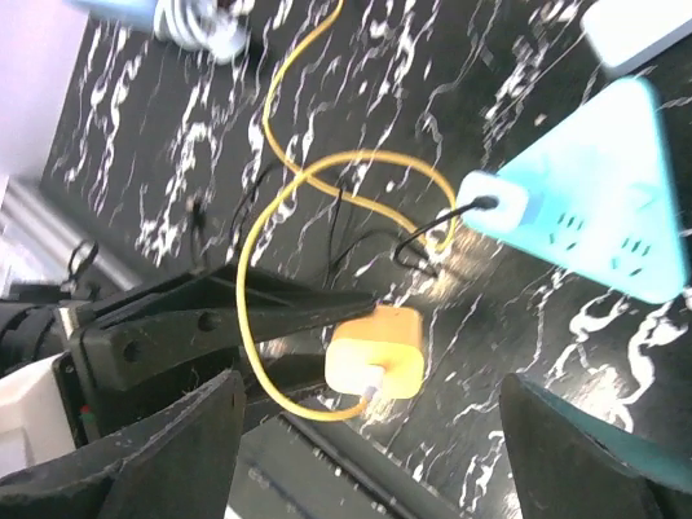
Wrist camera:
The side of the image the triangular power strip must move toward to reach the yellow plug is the left.
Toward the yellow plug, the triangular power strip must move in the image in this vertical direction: down.
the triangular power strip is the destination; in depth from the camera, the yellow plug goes farther
